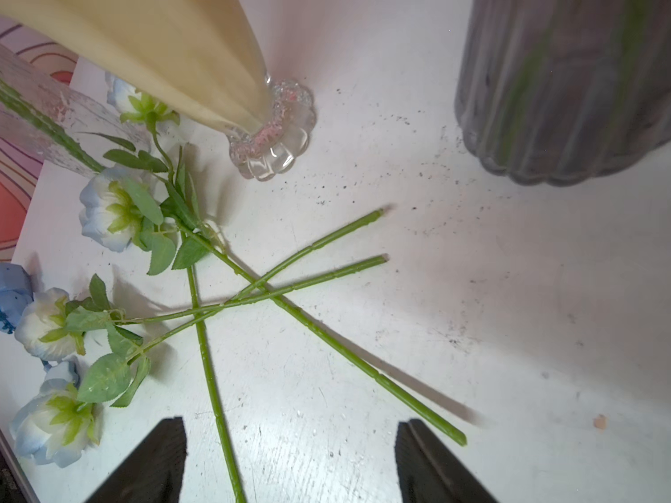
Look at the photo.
The stem at pixel (241,501): how far in front of the fingers, along the direction the hand points? Roughly is fine.
=> Around 7 centimetres.
In the eye-in-hand camera, how far vertically is the stem at pixel (241,501) from the gripper's approach line? Roughly is fine.
=> 17 centimetres down.
can u tell if the stem at pixel (241,501) is left or right of gripper
=> Left.
